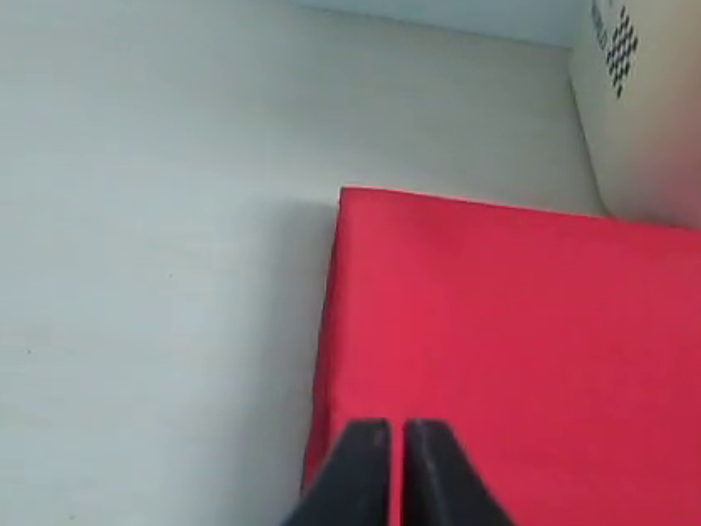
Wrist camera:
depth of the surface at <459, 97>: 52 centimetres
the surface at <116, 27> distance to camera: 53 centimetres
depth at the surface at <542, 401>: 32 centimetres
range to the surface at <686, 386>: 34 centimetres
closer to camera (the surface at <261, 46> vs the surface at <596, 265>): The surface at <596, 265>
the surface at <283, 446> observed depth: 31 centimetres
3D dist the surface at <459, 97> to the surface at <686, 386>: 25 centimetres
